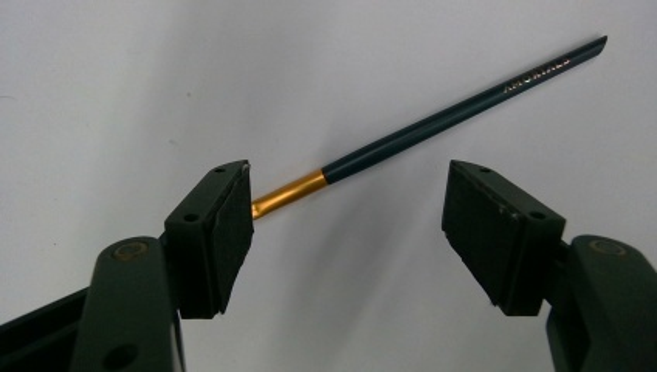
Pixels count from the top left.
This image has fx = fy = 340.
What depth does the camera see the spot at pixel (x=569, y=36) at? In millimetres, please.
120 millimetres
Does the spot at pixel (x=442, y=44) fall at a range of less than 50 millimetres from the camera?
no
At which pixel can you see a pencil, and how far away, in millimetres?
(x=456, y=117), 123 millimetres
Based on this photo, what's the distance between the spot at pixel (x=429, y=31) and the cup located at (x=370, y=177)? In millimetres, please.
The camera can't see the cup from here.
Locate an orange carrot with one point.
This image doesn't seem to have an orange carrot in it.
